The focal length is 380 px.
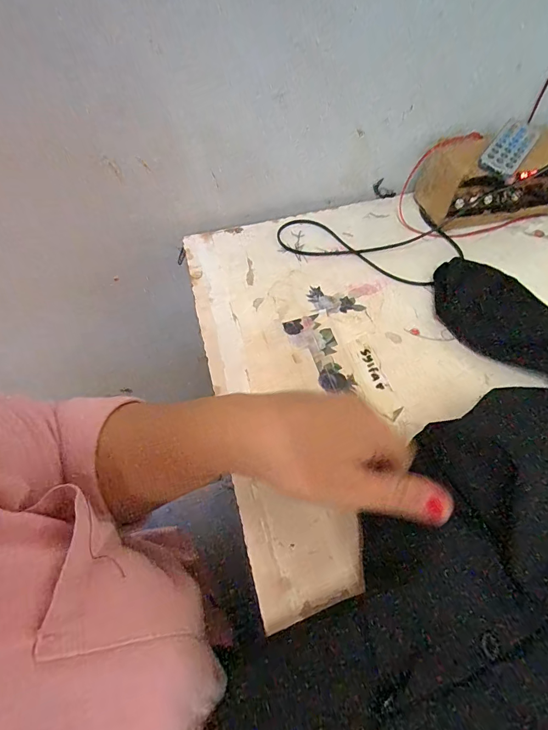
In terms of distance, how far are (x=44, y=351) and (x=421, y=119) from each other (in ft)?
1.963

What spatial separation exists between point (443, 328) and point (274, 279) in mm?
186

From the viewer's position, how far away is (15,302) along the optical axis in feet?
1.658

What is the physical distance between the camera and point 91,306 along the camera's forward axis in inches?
21.41

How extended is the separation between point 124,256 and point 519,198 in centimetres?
49.2

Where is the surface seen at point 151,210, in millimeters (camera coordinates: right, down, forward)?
(-143, -181, 441)

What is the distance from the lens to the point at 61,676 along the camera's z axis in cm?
16.8

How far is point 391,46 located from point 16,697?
50.7 centimetres

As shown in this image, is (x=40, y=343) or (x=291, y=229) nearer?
(x=291, y=229)

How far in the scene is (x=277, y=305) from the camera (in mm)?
409

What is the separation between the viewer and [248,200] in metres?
0.456

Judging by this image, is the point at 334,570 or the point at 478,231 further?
the point at 478,231

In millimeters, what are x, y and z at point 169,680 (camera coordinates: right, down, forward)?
(-53, 160, 207)

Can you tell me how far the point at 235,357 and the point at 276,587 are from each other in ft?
0.645

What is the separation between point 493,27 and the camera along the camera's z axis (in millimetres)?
370

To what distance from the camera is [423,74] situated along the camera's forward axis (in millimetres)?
389

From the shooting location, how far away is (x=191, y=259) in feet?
1.456

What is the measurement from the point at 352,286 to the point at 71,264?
0.351m

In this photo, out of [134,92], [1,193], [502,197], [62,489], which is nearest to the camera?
[62,489]

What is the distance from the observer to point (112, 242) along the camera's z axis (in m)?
0.465

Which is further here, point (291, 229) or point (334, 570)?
point (291, 229)

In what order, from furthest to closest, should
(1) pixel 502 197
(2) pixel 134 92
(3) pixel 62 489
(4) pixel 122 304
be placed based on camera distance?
1. (4) pixel 122 304
2. (1) pixel 502 197
3. (2) pixel 134 92
4. (3) pixel 62 489

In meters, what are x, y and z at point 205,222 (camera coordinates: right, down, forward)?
(-0.086, -0.181, 0.478)
